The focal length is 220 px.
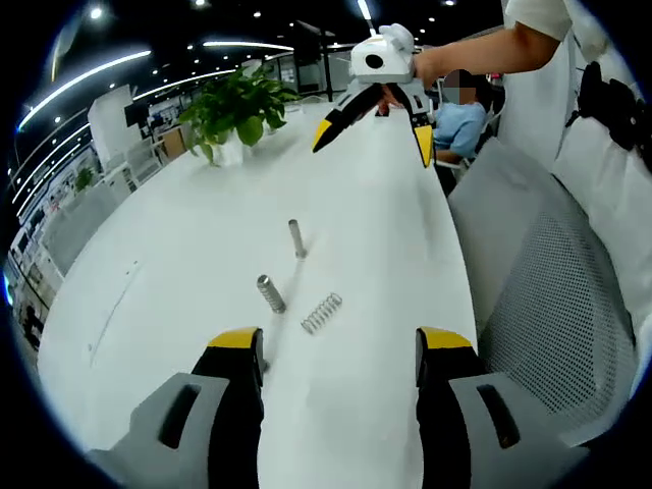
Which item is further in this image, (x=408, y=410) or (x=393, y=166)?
(x=393, y=166)

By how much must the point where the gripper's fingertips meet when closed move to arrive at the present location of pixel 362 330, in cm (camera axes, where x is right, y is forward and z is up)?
(2.5, 9.9, -3.9)

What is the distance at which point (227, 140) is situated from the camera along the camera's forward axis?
0.535m

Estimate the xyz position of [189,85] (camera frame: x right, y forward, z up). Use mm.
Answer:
(-3899, 3671, 4136)

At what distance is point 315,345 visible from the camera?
0.206m

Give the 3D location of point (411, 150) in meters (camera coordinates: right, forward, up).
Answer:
(0.228, 0.581, 0.266)

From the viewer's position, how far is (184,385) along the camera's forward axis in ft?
0.163

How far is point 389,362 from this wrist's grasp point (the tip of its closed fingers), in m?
0.108

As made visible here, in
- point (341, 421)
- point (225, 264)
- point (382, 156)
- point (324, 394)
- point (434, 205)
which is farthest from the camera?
point (382, 156)

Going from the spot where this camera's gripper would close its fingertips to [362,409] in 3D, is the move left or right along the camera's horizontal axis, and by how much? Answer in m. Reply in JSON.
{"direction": "right", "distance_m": 0.021}

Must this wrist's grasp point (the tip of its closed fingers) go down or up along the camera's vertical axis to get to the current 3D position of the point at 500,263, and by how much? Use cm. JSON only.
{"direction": "up", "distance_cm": 2.5}

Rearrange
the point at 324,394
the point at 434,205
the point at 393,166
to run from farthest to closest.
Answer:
the point at 393,166
the point at 434,205
the point at 324,394

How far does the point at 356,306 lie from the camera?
0.780 ft

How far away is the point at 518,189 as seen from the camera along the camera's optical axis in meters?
0.221

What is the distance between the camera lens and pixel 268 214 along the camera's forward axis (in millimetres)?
384

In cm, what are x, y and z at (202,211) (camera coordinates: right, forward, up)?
(-30.2, 42.2, 6.3)

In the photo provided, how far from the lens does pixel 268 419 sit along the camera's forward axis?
14.6 centimetres

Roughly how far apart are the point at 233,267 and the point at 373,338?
219 mm

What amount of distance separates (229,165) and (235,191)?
0.693 feet

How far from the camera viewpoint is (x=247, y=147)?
0.581m

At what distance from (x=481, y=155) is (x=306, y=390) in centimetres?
42.8

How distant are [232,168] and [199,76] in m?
6.172

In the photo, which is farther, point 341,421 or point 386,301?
point 386,301

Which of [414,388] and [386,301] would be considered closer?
[414,388]

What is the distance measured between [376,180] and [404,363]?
363 mm

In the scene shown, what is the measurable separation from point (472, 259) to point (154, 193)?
957mm

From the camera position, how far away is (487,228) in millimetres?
269
